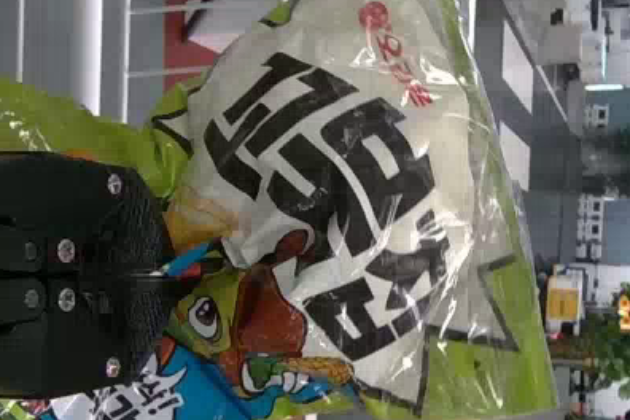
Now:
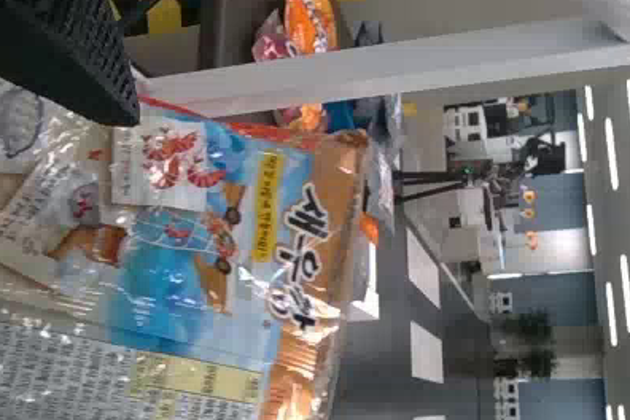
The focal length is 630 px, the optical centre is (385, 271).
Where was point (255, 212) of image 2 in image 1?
out of view
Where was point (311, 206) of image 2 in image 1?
out of view
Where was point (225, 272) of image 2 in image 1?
out of view
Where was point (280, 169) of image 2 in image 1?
out of view
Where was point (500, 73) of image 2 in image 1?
out of view
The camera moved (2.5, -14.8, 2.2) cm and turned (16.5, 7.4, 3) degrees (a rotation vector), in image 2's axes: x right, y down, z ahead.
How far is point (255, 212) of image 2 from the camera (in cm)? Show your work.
Same point in image 1: out of view, so can't triangulate
Depth by eye: about 21.5 cm
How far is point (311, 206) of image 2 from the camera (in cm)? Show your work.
Same point in image 1: out of view, so can't triangulate
Depth by eye: about 22.7 cm
